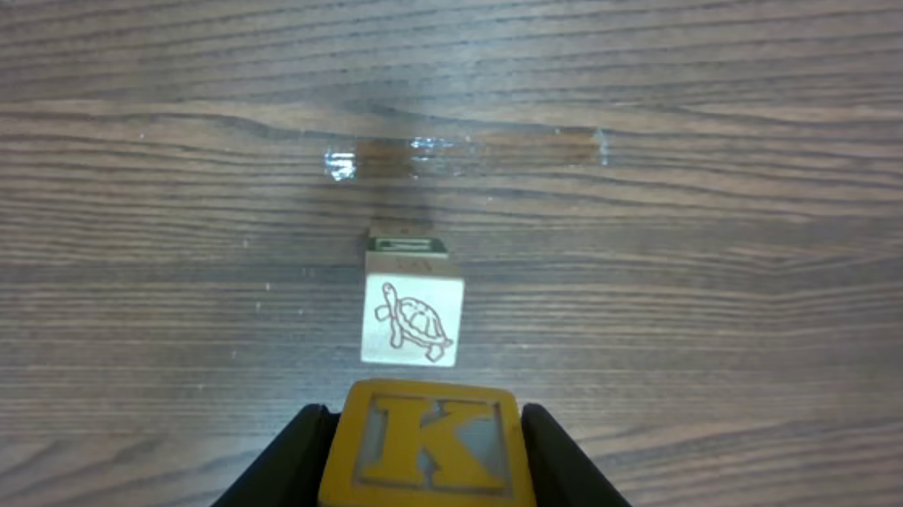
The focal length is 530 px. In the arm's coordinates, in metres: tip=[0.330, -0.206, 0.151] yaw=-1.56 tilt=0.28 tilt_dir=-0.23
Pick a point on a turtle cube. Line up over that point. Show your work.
Turtle cube: at (414, 278)
Going straight down, the gripper lands at: (405, 435)
Gap right in the image ≈ 0.007 m
Gap up in the image ≈ 0.012 m
Image right, in the arm's axes = (cos(yaw), sin(yaw)) = (cos(-1.56), sin(-1.56)) = (0.011, -1.000)
Image up, in the arm's axes = (-sin(yaw), cos(yaw)) = (1.000, 0.011)
Move = gap right * image right + gap up * image up = 0.007 * (0.011, -1.000) + 0.012 * (1.000, 0.011) = (0.012, -0.007) m
Goal = tip + move = (0.330, -0.206) + (0.012, -0.007) = (0.342, -0.213) m
Length of the move = sqrt(0.012^2 + (-0.007)^2) = 0.014 m
Already lined up (within 0.02 m)? 0.014 < 0.02, so yes
